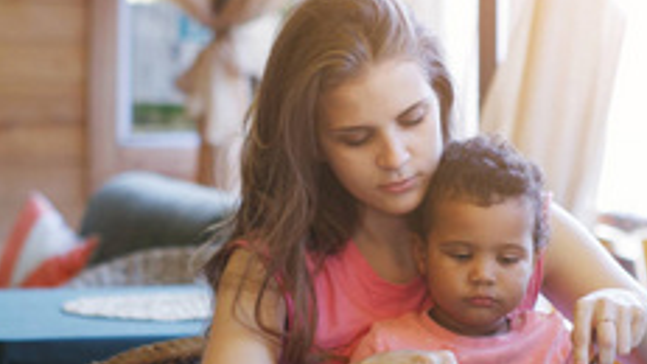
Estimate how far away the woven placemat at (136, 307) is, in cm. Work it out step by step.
Edges: (62, 305), (212, 305)
Physical size ≈ 29.3 cm
Size in pixels = 212 - 62 = 150 px
Focal length ≈ 1700 px
Distance = focal length × physical size / size in pixels = 1700 × 29.3 / 150 = 332.1 cm
